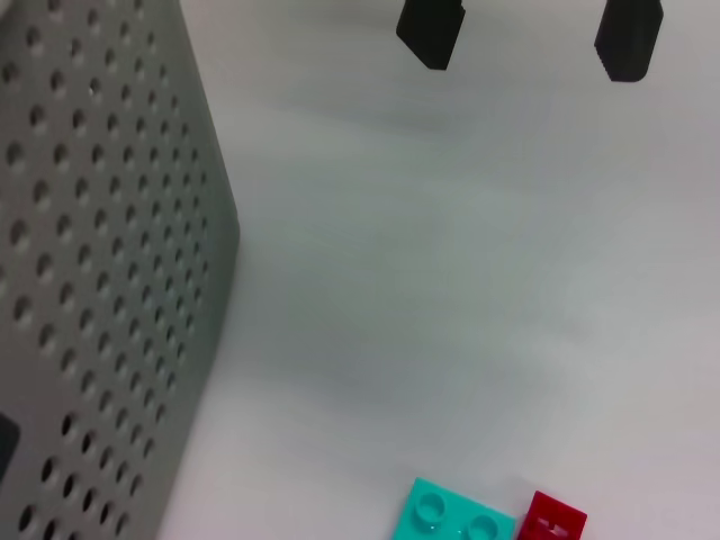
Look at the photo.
The direct distance between the storage bin @ (102, 282) and the teal block @ (456, 521) works out to 12 cm.
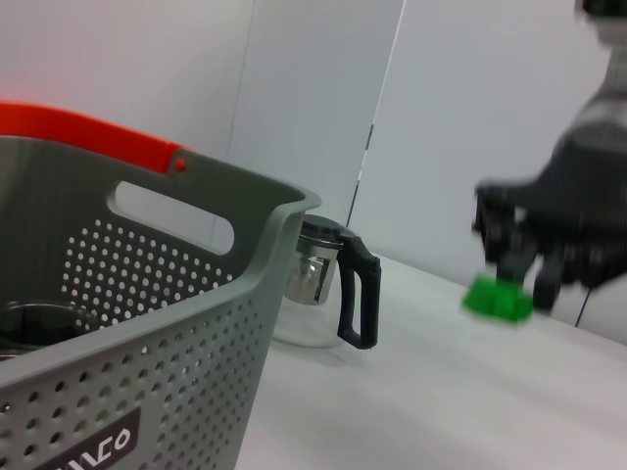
The direct distance between the spot at (105, 111) and the spot at (275, 179) works out to 21 cm.
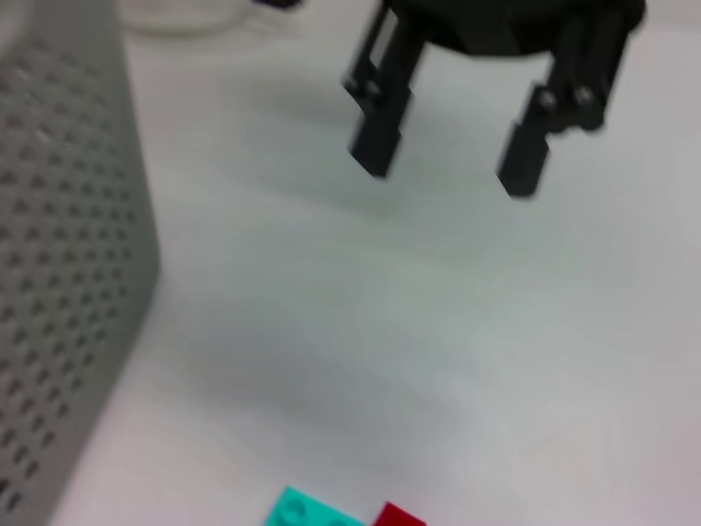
The direct distance between the bin wall @ (55, 275) and the spot at (456, 141) works out to 24 cm.
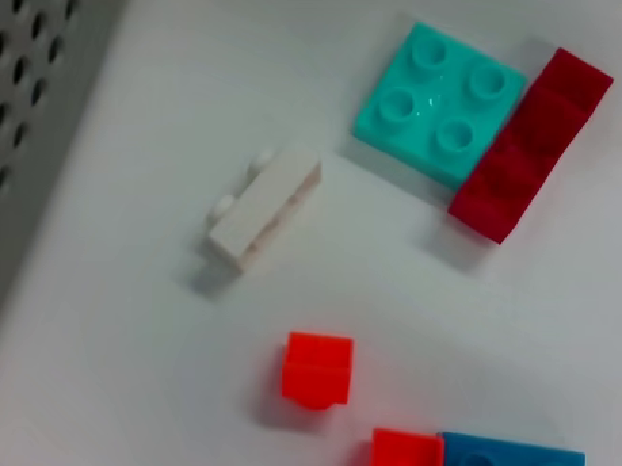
The direct distance between the white block @ (267, 212) and the dark red block @ (530, 145) works out to 7 cm.
